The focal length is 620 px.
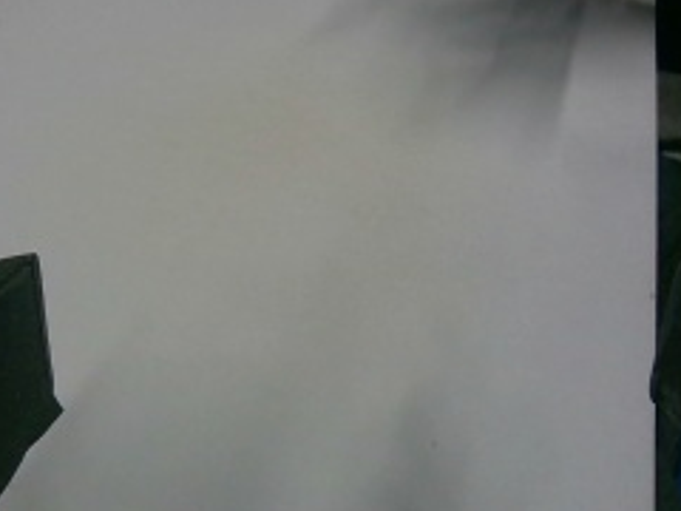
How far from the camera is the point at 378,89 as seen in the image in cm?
31.4

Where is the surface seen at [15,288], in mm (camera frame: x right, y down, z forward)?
(-42, 4, 77)

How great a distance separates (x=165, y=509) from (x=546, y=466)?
0.362 ft

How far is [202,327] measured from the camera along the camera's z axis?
208mm

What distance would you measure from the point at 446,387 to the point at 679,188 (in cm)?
23.5

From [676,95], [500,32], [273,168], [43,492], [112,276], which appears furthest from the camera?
[676,95]

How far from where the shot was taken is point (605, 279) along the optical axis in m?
0.238

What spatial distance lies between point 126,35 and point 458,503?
292mm

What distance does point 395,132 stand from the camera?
29.0cm

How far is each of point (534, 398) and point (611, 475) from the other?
0.030 metres

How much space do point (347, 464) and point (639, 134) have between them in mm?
218

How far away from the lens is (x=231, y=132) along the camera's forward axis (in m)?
0.282

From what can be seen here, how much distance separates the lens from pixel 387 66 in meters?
0.328

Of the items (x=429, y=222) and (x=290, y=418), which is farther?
(x=429, y=222)

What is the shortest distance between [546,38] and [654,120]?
0.273 feet

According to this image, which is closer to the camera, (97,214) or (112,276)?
(112,276)

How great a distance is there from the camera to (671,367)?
3.45 inches

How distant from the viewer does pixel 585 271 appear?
240 millimetres

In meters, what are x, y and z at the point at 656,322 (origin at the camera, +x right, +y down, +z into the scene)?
(0.113, 0.024, 0.231)

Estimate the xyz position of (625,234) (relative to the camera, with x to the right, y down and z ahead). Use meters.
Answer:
(0.113, -0.008, 0.255)

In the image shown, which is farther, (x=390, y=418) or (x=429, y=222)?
(x=429, y=222)

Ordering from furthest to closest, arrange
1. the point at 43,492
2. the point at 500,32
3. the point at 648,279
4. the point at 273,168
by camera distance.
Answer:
the point at 500,32 → the point at 273,168 → the point at 648,279 → the point at 43,492

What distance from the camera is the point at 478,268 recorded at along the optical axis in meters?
0.237
